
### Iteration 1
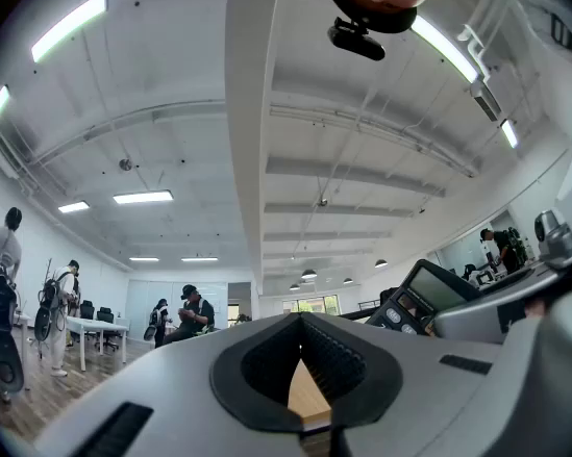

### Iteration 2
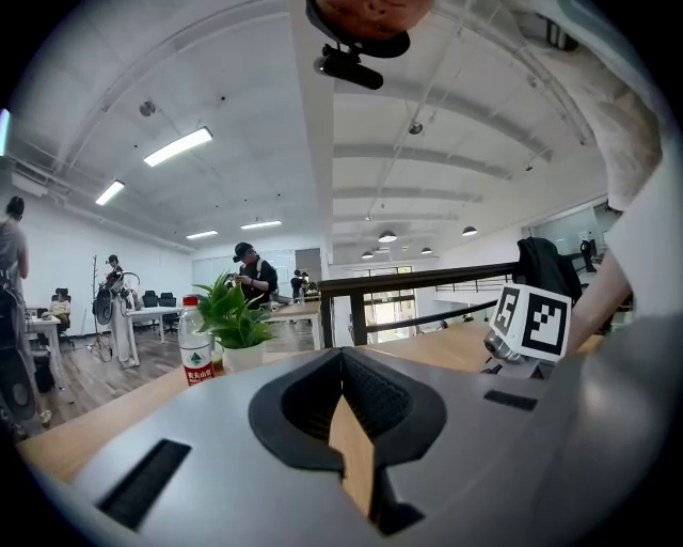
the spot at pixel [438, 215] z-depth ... 608 centimeters.
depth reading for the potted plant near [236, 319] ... 36 centimeters.
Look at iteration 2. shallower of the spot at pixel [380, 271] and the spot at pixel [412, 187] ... The spot at pixel [412, 187].
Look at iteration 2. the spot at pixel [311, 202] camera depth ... 506 centimeters.
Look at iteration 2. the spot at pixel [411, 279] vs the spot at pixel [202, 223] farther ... The spot at pixel [202, 223].
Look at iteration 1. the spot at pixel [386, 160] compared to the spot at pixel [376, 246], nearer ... The spot at pixel [386, 160].
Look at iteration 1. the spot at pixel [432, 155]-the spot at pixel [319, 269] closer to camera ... The spot at pixel [432, 155].
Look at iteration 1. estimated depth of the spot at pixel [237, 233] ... 536 centimeters.
